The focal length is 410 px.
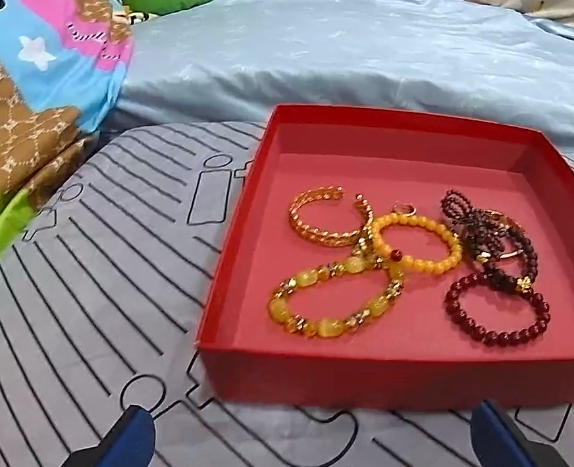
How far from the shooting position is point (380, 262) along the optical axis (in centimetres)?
24.4

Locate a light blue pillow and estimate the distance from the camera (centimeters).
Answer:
[409, 51], 53.1 centimeters

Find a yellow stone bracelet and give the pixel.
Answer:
(338, 305)

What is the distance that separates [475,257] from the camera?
0.24m

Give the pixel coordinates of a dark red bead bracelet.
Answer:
(497, 311)

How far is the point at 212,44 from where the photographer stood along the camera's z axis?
568 mm

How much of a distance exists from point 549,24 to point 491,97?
34.01 inches

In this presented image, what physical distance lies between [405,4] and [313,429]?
38.94 inches

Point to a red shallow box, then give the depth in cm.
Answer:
(237,367), 15.9 cm

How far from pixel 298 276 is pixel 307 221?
5.8 centimetres

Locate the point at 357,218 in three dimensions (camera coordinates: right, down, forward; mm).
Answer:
(50, -11, 286)

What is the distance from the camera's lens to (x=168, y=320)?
22.5cm

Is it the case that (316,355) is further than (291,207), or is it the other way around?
(291,207)

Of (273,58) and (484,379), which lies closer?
(484,379)

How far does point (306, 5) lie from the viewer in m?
0.84

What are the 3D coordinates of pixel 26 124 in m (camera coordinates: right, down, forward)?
(-0.298, -0.135, 0.384)

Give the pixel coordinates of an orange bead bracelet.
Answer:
(417, 243)

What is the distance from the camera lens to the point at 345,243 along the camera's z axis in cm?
26.2

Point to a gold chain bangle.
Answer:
(323,222)

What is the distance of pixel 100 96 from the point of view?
1.460 ft

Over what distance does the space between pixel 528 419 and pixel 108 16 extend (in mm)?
776

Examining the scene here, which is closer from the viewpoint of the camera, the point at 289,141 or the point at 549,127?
the point at 289,141

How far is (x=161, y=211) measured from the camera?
0.31m
